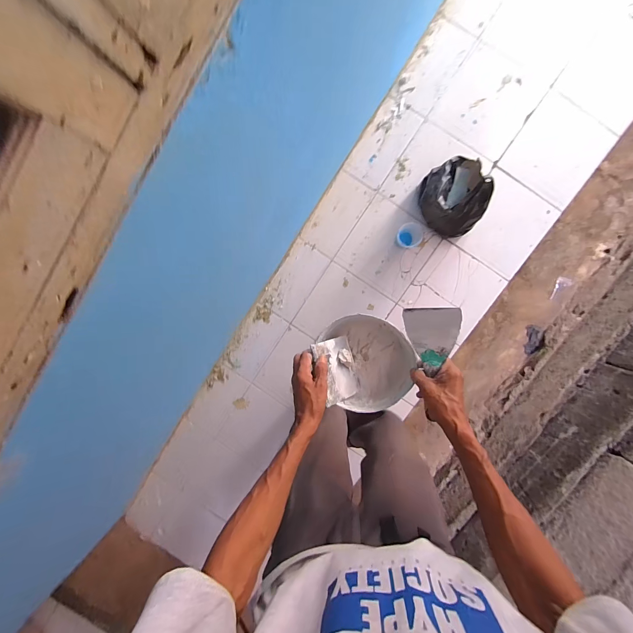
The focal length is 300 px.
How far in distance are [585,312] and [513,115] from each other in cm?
78.9

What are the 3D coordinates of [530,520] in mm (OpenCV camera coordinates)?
(274, 261, 388)

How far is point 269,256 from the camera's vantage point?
4.449 ft

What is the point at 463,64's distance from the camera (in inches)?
45.00

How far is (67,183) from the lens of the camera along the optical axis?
0.879 feet

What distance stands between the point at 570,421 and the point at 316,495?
36.06 inches

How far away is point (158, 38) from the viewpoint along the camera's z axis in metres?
0.262

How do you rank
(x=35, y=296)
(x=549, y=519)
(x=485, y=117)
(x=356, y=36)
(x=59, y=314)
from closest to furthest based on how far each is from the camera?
(x=35, y=296) < (x=59, y=314) < (x=549, y=519) < (x=356, y=36) < (x=485, y=117)

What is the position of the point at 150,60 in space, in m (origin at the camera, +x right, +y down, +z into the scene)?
(-0.145, -0.224, 0.266)

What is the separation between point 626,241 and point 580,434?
0.777 m

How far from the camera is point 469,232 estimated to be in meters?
1.191

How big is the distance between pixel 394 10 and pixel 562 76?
66.6cm

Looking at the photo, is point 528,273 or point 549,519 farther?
point 528,273

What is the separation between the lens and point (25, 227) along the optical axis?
0.258 metres

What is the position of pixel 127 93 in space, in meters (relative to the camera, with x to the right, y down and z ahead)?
(-0.166, -0.196, 0.266)

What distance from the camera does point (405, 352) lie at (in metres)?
0.607

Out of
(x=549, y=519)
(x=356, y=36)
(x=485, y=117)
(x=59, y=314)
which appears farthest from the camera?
(x=485, y=117)

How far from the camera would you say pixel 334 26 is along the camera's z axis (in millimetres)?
1004

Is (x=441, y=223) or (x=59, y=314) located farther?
(x=441, y=223)

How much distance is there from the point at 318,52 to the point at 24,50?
1140mm

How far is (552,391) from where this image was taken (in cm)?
110.8

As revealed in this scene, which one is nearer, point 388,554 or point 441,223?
point 388,554

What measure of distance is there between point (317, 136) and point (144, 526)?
6.508 ft
